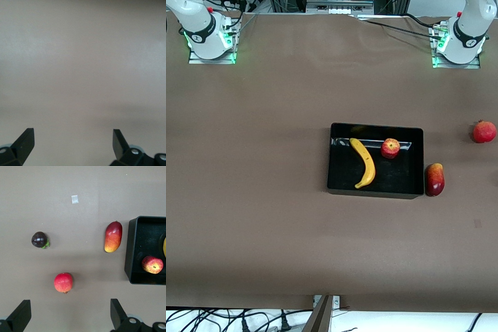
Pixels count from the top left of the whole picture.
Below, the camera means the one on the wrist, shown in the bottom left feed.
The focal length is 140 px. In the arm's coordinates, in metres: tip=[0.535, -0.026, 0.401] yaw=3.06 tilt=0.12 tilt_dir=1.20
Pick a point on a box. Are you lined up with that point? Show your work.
Box: at (131, 253)
Spot straight below the gripper: (80, 245)
Offset right in the image ≈ 0.182 m
Offset up in the image ≈ -0.017 m
Image right, in the arm's axes = (cos(yaw), sin(yaw)) = (cos(3.06), sin(3.06)) = (-0.997, 0.082)
Image up, in the arm's axes = (-sin(yaw), cos(yaw)) = (-0.082, -0.997)
Move = offset right × image right + offset up × image up = 0.182 × (-0.997, 0.082) + (-0.017) × (-0.082, -0.997) = (-0.180, 0.032) m
Target = tip + move = (0.535, -0.026) + (-0.180, 0.032) = (0.355, 0.006) m
Distance to move = √((-0.180)² + 0.032²) = 0.183 m
Lined up (within 0.02 m)? 0.183 ≥ 0.02, so no
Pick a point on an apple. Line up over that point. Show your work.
Apple: at (152, 264)
Spot straight below the gripper: (80, 245)
Offset right in the image ≈ 0.270 m
Offset up in the image ≈ -0.067 m
Image right, in the arm's axes = (cos(yaw), sin(yaw)) = (cos(3.06), sin(3.06)) = (-0.997, 0.082)
Image up, in the arm's axes = (-sin(yaw), cos(yaw)) = (-0.082, -0.997)
Move = offset right × image right + offset up × image up = 0.270 × (-0.997, 0.082) + (-0.067) × (-0.082, -0.997) = (-0.264, 0.089) m
Target = tip + move = (0.535, -0.026) + (-0.264, 0.089) = (0.271, 0.063) m
Distance to move = √((-0.264)² + 0.089²) = 0.279 m
Lined up already (within 0.02 m)? 0.279 ≥ 0.02, so no
